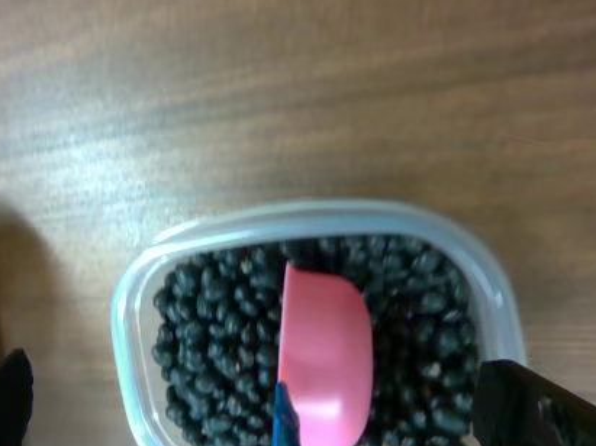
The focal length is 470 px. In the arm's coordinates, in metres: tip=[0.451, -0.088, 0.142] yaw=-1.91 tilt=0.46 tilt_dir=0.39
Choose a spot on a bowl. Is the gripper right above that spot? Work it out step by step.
Bowl: at (321, 217)
Going straight down, the gripper lands at: (333, 283)
Error right in the image ~ -0.005 m
Error up in the image ~ 0.025 m
Image right, in the arm's axes = (cos(yaw), sin(yaw)) = (cos(-1.91), sin(-1.91)) = (-0.333, -0.943)
Image up, in the arm's axes = (-sin(yaw), cos(yaw)) = (0.943, -0.333)
Move = error right * image right + error up * image up = -0.005 * (-0.333, -0.943) + 0.025 * (0.943, -0.333) = (0.025, -0.004) m
New position = tip + move = (0.451, -0.088) + (0.025, -0.004) = (0.476, -0.092) m
Length of the move = sqrt(0.025**2 + (-0.004)**2) = 0.025 m
Lined up (within 0.02 m)? 0.025 >= 0.02, so no
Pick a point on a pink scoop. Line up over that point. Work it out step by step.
Pink scoop: at (325, 342)
Going straight down, the gripper lands at: (333, 283)
Error right in the image ~ 0.001 m
Error up in the image ~ -0.015 m
Image right, in the arm's axes = (cos(yaw), sin(yaw)) = (cos(-1.91), sin(-1.91)) = (-0.333, -0.943)
Image up, in the arm's axes = (-sin(yaw), cos(yaw)) = (0.943, -0.333)
Move = error right * image right + error up * image up = 0.001 * (-0.333, -0.943) + (-0.015) * (0.943, -0.333) = (-0.014, 0.004) m
New position = tip + move = (0.451, -0.088) + (-0.014, 0.004) = (0.437, -0.084) m
Length of the move = sqrt((-0.014)**2 + 0.004**2) = 0.015 m
Lined up already (within 0.02 m)? 0.015 < 0.02, so yes
